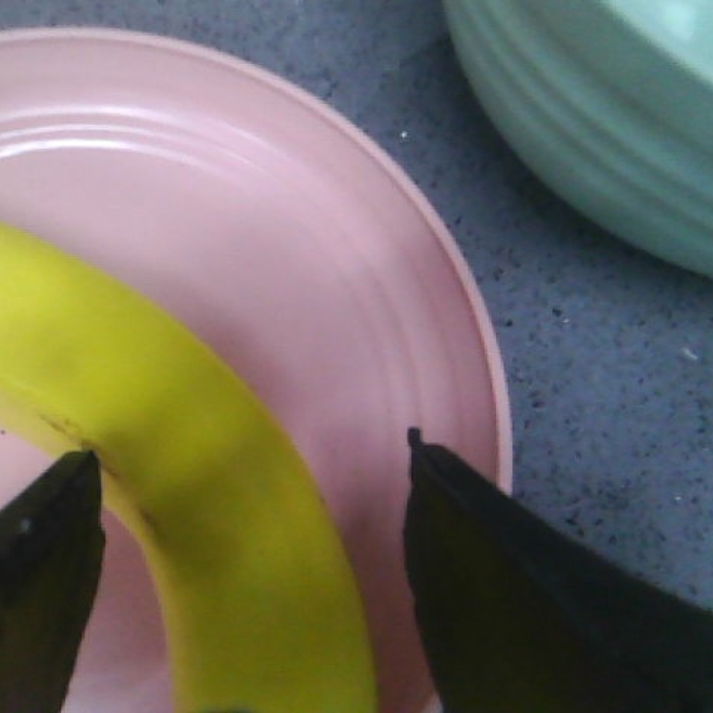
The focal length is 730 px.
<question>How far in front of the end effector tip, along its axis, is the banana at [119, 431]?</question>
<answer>0.021 m.</answer>
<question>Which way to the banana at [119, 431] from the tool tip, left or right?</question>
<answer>Left.</answer>
